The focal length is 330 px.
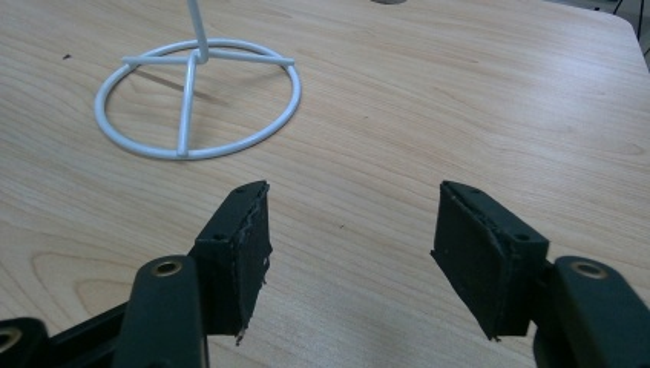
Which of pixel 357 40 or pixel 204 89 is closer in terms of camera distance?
pixel 204 89

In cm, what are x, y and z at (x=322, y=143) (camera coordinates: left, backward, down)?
(0.1, -20.5, -2.5)

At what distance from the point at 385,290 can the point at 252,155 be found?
4.17 inches

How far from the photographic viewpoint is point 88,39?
0.28 m

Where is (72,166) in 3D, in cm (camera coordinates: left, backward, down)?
(14.0, -18.4, -1.0)

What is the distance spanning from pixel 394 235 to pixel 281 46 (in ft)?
0.64

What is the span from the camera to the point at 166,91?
23.2 centimetres

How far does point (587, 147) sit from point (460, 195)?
0.600ft

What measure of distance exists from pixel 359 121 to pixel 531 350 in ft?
0.49

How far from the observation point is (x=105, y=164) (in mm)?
186

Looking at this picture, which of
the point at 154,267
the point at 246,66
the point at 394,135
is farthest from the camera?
the point at 246,66

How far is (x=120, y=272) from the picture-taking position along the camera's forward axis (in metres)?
0.15

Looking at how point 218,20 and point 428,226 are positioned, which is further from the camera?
point 218,20

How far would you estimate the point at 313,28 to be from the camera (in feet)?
1.00

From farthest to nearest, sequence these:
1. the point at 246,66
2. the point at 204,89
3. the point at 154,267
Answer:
the point at 246,66
the point at 204,89
the point at 154,267

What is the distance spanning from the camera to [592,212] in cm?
18.0

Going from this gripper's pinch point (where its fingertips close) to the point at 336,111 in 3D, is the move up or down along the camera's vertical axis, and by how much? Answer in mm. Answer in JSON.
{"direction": "up", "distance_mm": 56}

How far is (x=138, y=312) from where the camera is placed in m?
0.06

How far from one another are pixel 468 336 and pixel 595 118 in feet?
0.65

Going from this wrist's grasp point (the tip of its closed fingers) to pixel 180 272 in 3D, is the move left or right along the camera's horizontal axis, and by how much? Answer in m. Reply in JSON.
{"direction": "left", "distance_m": 0.037}

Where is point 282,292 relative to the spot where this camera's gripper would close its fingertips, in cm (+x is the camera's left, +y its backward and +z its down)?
(2.7, -3.1, 4.0)

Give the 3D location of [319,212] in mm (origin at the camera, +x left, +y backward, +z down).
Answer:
(2, -172, 15)

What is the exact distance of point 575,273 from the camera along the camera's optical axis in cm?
6.3

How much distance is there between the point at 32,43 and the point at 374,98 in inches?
10.88

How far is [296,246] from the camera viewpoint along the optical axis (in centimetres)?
15.8

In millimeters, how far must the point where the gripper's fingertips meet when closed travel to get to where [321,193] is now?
68

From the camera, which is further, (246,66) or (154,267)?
(246,66)
